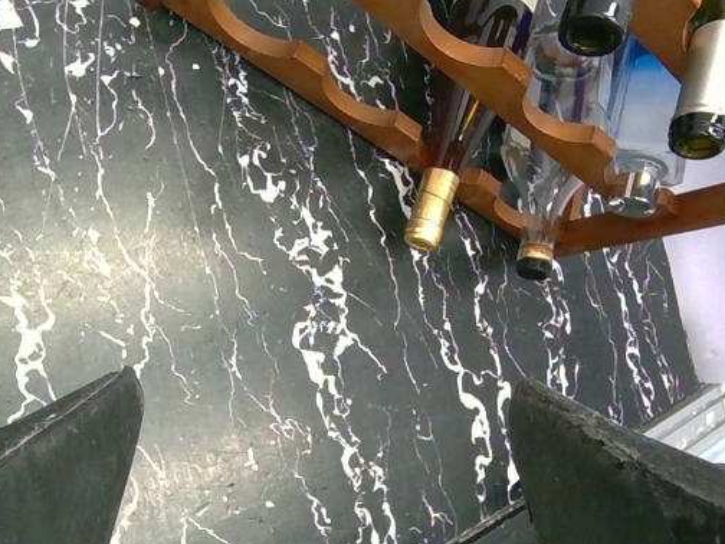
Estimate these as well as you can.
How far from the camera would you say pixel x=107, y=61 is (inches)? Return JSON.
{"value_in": 16.1}

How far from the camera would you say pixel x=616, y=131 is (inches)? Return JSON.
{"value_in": 19.0}

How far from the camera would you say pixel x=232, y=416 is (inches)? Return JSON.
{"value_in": 16.6}

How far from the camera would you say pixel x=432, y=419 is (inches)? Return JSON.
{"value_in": 20.7}

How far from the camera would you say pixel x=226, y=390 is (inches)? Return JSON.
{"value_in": 16.7}

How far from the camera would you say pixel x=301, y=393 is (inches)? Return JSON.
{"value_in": 18.0}

